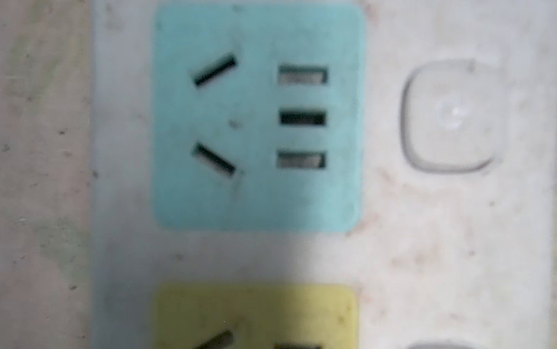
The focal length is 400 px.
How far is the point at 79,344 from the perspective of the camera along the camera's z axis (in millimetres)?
133

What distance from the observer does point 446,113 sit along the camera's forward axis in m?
0.062

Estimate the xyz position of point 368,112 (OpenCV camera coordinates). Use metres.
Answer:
(0.014, -0.008, 0.064)

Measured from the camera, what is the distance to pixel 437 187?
0.198 ft

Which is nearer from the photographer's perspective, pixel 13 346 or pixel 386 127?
pixel 386 127

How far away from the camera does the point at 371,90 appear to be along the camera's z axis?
65mm

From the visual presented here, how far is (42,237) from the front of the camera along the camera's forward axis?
0.141 metres

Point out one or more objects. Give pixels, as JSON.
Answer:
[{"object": "strip", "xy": [462, 254]}]

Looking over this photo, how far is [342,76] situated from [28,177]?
0.404 ft

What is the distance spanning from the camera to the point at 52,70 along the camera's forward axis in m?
0.145

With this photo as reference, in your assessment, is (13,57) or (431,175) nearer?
(431,175)

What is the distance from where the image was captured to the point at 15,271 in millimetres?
143

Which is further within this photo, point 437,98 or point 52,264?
point 52,264

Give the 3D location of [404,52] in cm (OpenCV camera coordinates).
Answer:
(2.0, -1.7, 6.5)

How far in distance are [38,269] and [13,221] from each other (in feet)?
0.058

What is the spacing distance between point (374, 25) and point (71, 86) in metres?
0.111

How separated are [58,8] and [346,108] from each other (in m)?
0.119

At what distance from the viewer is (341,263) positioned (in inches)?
2.35
